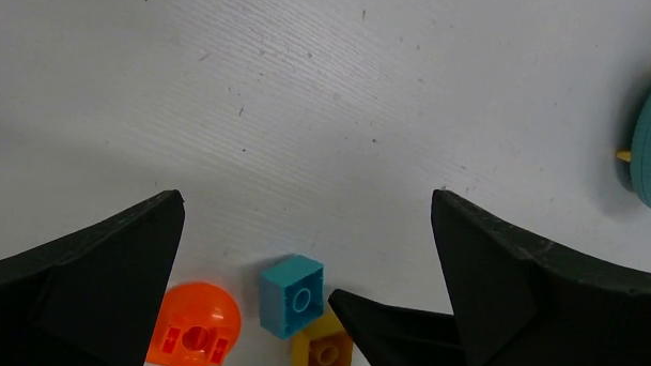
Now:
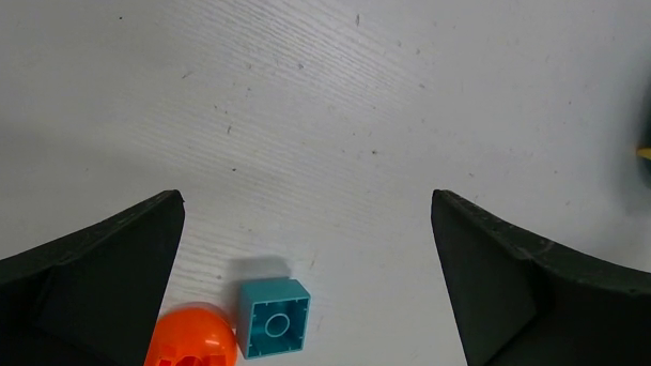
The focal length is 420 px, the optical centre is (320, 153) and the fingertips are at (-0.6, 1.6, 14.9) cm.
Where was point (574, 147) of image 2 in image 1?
[558, 146]
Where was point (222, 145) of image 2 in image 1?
[234, 126]
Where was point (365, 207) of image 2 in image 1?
[365, 192]
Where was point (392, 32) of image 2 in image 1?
[395, 28]
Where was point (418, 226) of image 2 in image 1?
[415, 213]
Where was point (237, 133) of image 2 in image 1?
[248, 115]
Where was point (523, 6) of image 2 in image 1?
[515, 11]
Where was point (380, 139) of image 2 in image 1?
[380, 129]
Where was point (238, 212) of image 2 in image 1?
[246, 192]
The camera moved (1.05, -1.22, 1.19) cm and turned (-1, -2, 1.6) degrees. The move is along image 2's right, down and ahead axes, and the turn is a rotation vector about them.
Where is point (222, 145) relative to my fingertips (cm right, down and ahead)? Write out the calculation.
Match in image 1: (234, 126)
Lens distortion: small
With the camera's turn undone = (234, 126) rotated by (1, 2, -1.6) degrees = (248, 121)
Parallax in x = 248 - 222 = 26 px
Pixels from centre = 248 - 320 = -72 px
Depth = (focal length * move right - pixels from centre * move ahead) / parallax = (420 * 1.05 - (-72) * 1.19) / 26 = (441 - (-85.68)) / 26 = 526.68 / 26 = 20.3 cm
Right of the camera = (x - centre x) * depth / focal length = (222 - 320) * 20.3 / 420 = -4.7 cm
Down from the camera = (y - centre y) * depth / focal length = (145 - 153) * 20.3 / 420 = -0.4 cm
From the fingertips = (right, down, depth) - fingertips = (-4.7, -0.4, 20.3) - (-0.6, 1.6, 14.9) = (-4.1, -2.0, 5.4) cm
Between the fingers? no
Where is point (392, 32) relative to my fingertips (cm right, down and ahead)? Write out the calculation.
Match in image 1: (395, 28)
Lens distortion: small
With the camera's turn undone = (395, 28) rotated by (1, 2, -1.6) degrees = (407, 17)
Parallax in x = 407 - 392 = 15 px
Pixels from centre = 407 - 320 = 87 px
Depth = (focal length * move right - pixels from centre * move ahead) / parallax = (420 * 1.05 - 87 * 1.19) / 15 = (441 - 103.53) / 15 = 337.47 / 15 = 22.5 cm
Right of the camera = (x - centre x) * depth / focal length = (392 - 320) * 22.5 / 420 = 3.9 cm
Down from the camera = (y - centre y) * depth / focal length = (32 - 153) * 22.5 / 420 = -6.5 cm
From the fingertips = (right, down, depth) - fingertips = (3.9, -6.5, 22.5) - (-0.6, 1.6, 14.9) = (4.5, -8.1, 7.6) cm
Between the fingers? no
